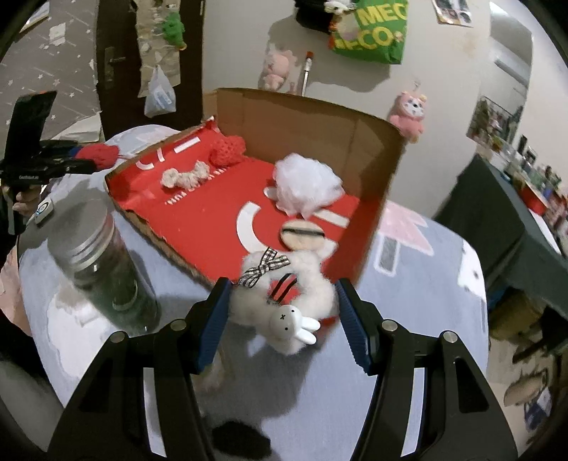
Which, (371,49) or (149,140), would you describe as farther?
(371,49)

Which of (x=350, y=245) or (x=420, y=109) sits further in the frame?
(x=420, y=109)

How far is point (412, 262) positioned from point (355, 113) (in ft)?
0.73

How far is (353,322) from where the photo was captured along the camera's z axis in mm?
80

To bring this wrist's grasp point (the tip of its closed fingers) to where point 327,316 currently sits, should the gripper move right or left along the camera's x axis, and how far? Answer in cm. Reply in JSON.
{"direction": "right", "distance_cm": 2.2}

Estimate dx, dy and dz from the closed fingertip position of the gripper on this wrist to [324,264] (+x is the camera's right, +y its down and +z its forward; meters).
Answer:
(0.048, 0.008, 0.117)

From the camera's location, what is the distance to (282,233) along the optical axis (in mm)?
259

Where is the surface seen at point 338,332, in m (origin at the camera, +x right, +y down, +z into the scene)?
(0.055, 0.103, 0.190)

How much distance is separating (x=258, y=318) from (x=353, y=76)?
3.936ft

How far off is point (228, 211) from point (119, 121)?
3.950 feet

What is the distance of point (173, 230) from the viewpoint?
25.9cm

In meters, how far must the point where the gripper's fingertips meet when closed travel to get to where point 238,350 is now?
0.10

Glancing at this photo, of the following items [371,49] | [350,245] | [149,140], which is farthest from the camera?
[371,49]

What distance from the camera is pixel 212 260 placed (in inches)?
9.25

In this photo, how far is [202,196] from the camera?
31.7cm

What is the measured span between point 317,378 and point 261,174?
1.045 feet

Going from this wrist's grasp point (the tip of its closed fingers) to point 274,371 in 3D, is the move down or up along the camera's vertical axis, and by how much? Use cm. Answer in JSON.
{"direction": "down", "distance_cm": 8.9}

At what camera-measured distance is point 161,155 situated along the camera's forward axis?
33.1 cm

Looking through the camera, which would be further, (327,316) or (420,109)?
(420,109)

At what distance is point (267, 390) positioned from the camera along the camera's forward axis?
0.480 feet

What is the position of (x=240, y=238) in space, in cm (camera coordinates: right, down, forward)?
(-5.1, 1.4, 26.4)

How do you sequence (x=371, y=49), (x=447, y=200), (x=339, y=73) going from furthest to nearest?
(x=447, y=200) → (x=339, y=73) → (x=371, y=49)

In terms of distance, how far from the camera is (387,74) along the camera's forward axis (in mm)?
796

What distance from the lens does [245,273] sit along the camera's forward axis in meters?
0.12

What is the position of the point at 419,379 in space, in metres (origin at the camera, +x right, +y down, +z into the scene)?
(0.138, 0.155, 0.146)

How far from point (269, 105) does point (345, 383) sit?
1.307 ft

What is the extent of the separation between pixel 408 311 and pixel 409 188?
1118mm
